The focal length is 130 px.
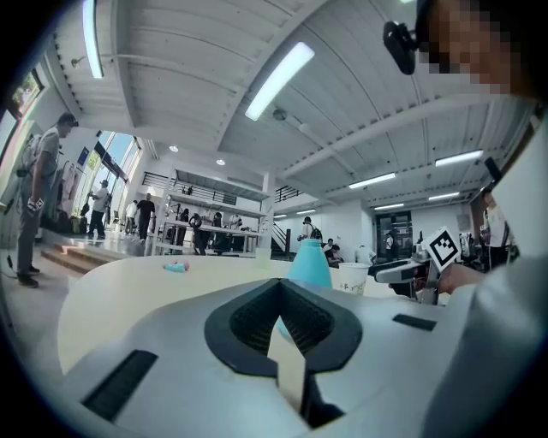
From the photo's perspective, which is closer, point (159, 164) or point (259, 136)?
point (259, 136)

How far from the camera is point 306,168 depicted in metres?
3.37

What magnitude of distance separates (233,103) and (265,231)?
2359 millimetres

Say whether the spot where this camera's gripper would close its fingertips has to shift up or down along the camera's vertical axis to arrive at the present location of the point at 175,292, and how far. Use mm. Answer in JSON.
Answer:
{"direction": "down", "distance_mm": 105}

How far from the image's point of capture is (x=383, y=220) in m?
5.17

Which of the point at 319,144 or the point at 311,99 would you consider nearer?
the point at 311,99

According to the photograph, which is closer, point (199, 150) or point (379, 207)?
point (199, 150)

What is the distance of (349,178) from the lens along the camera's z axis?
3.44m

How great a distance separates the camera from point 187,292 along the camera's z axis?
0.23 meters

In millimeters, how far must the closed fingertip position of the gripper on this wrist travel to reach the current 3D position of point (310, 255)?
79

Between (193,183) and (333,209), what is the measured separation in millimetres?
4971

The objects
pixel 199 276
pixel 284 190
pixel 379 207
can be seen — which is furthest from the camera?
pixel 284 190

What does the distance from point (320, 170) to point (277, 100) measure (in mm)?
2206

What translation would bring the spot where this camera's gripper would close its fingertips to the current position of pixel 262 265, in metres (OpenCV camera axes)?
(-0.072, 0.170, 0.469)

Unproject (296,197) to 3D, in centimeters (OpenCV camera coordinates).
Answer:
(89.0, -89.7, 550.6)

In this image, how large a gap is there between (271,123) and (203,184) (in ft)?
5.72

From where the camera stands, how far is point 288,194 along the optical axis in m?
5.93

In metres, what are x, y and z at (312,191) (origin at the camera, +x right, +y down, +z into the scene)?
(1.271, -0.922, 4.317)

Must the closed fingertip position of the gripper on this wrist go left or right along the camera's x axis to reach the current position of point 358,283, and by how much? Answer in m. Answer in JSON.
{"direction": "right", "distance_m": 0.182}

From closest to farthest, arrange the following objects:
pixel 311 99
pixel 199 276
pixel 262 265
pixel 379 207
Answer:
pixel 199 276
pixel 262 265
pixel 311 99
pixel 379 207

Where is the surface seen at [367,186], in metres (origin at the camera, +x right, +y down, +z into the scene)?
(3.002, -1.045, 3.660)

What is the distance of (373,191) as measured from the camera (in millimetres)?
3924

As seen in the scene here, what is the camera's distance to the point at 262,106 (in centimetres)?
136.1

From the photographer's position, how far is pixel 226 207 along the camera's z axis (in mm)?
2321

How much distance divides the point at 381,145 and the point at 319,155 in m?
1.34

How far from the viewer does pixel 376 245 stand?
517.3cm

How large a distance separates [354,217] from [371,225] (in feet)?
4.32
